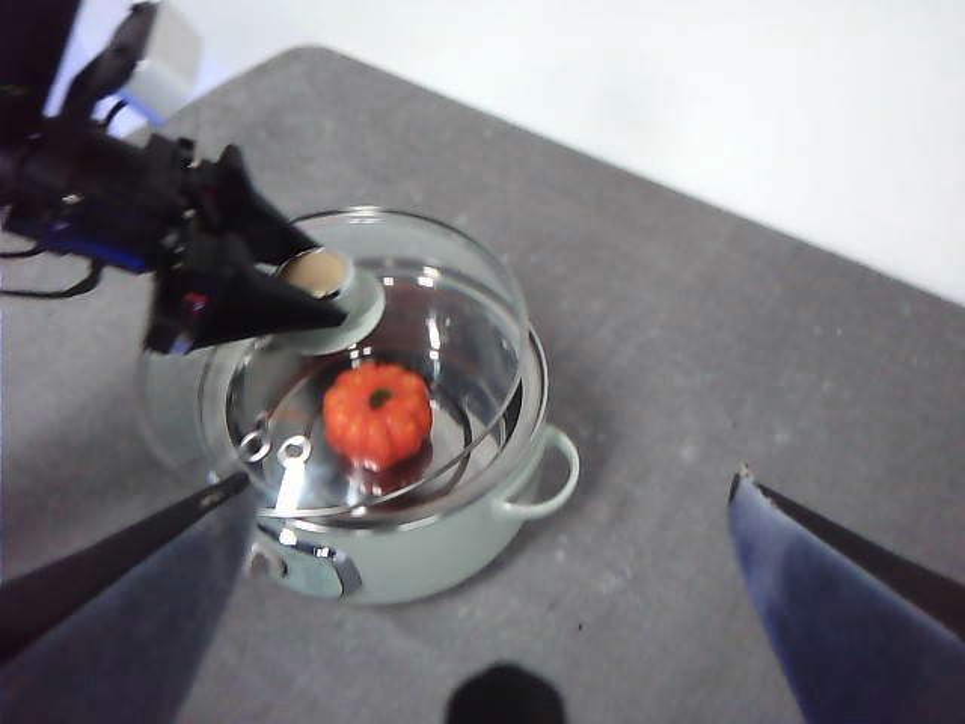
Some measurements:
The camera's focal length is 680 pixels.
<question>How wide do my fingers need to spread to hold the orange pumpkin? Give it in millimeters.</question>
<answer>76 millimeters</answer>
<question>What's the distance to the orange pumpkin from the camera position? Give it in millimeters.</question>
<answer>486 millimeters</answer>
